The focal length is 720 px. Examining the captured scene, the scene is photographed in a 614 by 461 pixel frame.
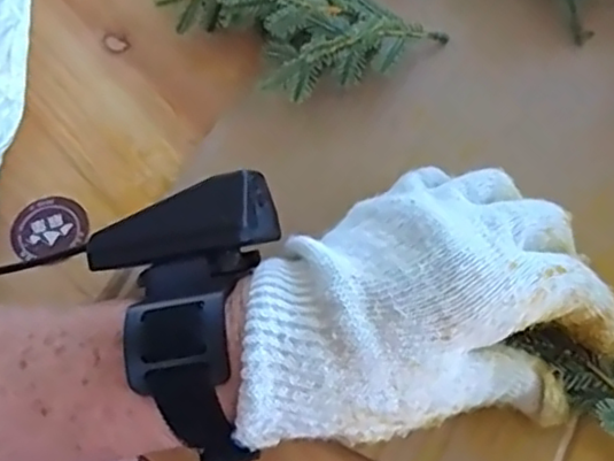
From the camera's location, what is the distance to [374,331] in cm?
22.5

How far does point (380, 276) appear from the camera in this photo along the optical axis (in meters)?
0.234

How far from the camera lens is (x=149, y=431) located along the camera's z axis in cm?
24.8

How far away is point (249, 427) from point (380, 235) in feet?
0.259

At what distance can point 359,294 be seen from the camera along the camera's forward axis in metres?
0.229

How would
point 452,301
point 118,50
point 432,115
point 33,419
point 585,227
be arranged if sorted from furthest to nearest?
point 118,50
point 432,115
point 585,227
point 33,419
point 452,301

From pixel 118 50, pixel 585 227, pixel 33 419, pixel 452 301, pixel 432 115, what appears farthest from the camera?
pixel 118 50

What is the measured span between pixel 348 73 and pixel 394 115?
0.094 feet

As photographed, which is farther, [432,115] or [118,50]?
[118,50]

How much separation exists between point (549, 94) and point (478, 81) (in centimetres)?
3.4

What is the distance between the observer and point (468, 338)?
0.748ft

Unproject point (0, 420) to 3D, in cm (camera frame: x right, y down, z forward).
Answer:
(-10.4, 6.5, 24.7)

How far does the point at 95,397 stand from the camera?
245 millimetres

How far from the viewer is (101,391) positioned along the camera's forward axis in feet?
0.803

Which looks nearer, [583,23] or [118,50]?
[583,23]

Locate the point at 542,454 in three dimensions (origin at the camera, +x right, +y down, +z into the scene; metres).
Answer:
(0.092, 0.087, 0.268)

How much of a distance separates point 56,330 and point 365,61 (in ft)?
0.599

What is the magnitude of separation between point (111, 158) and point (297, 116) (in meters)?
0.091

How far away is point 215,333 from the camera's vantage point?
238 mm

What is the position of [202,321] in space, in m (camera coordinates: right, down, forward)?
(-0.035, 0.031, 0.240)

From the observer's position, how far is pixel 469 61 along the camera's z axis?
0.347m

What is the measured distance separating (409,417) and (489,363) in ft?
0.125

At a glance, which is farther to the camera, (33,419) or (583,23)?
(583,23)
